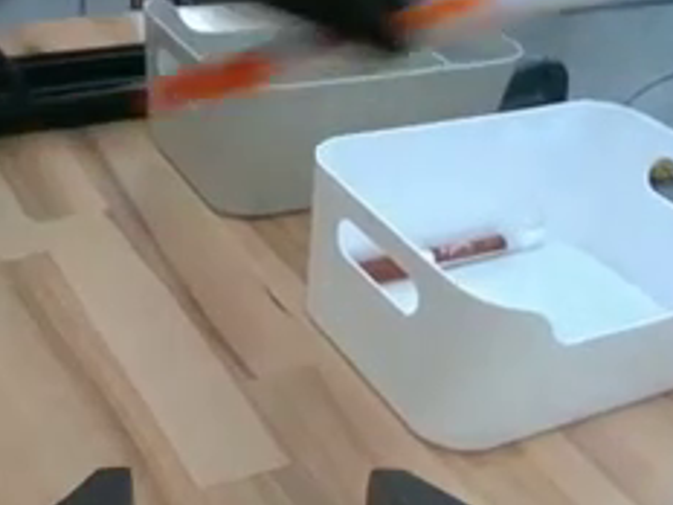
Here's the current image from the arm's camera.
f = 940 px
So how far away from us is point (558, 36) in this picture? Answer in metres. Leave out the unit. 3.396
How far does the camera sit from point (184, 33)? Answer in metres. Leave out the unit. 0.535
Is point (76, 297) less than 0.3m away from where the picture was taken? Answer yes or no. no
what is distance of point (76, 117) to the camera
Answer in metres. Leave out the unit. 0.588
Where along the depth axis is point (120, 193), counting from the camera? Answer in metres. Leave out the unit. 0.531
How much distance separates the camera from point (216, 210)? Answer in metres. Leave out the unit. 0.530
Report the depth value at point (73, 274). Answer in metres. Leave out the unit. 0.456
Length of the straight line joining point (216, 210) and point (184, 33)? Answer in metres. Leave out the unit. 0.101
